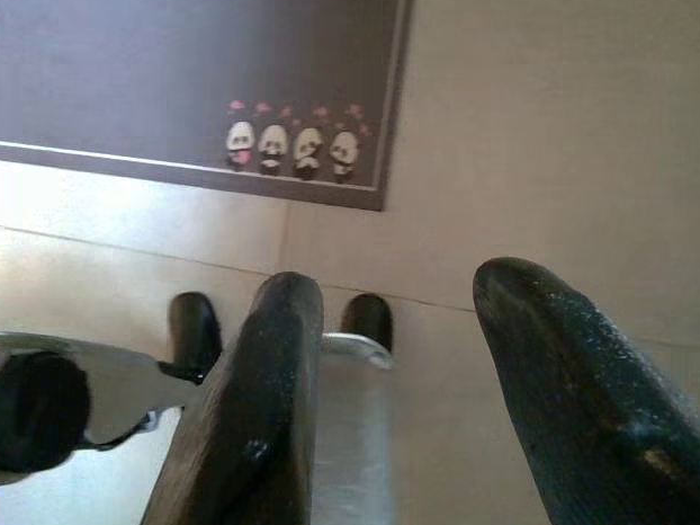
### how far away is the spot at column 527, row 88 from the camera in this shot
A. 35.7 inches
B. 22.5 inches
B. 22.5 inches

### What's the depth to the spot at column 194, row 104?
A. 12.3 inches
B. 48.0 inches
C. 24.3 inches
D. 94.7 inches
C. 24.3 inches

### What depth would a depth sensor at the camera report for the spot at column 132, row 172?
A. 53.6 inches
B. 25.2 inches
B. 25.2 inches

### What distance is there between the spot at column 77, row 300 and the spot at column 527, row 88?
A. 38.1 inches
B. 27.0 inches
B. 27.0 inches

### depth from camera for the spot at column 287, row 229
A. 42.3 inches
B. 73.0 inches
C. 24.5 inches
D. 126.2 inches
C. 24.5 inches

